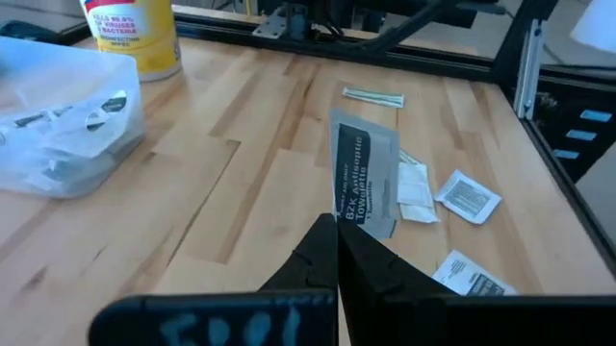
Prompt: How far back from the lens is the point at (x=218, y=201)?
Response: 0.291 meters

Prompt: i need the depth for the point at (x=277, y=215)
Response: 0.284 meters

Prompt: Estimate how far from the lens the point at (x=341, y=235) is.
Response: 0.090 meters

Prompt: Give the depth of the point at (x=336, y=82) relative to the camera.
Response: 0.491 meters

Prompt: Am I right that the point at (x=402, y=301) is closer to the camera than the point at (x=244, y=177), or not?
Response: Yes

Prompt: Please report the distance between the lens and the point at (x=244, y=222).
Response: 0.275 meters

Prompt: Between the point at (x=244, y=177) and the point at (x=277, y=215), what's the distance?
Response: 0.061 meters

